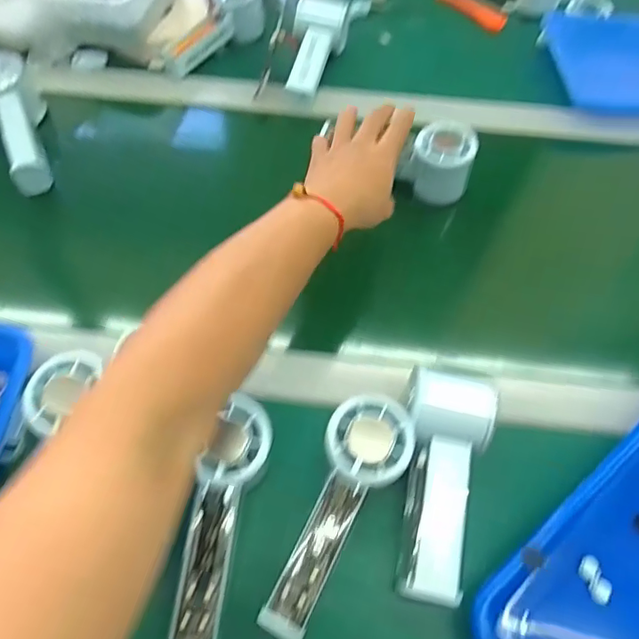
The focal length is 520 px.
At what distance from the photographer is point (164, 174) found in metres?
0.81

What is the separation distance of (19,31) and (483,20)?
569 millimetres

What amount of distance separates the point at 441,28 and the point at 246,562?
26.17 inches

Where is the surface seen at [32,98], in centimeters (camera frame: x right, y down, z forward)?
(-30.9, -23.8, 55.0)

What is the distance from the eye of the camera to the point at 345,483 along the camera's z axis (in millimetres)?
349

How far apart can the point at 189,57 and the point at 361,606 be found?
57.6 cm

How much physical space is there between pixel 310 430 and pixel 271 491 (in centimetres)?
5.4

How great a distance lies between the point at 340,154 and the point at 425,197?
14.7 centimetres

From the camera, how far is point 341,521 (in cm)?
34.3

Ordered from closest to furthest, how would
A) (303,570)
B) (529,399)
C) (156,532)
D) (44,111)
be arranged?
(156,532) → (303,570) → (529,399) → (44,111)

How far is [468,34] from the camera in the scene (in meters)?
0.67

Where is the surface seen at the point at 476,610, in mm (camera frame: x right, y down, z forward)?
(99, 184, 333)

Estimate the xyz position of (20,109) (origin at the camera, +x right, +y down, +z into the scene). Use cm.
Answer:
(-30.2, -21.2, 51.6)

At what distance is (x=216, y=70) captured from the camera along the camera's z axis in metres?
0.65

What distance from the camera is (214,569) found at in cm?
32.7

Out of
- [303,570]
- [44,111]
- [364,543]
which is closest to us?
[303,570]

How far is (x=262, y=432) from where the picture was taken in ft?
1.14

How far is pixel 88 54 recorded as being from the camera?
617mm

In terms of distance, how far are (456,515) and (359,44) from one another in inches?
22.40

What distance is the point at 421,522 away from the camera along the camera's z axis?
1.161 ft

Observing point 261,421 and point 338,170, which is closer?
point 261,421

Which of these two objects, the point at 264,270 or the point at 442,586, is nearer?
the point at 264,270

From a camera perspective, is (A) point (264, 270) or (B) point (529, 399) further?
(B) point (529, 399)
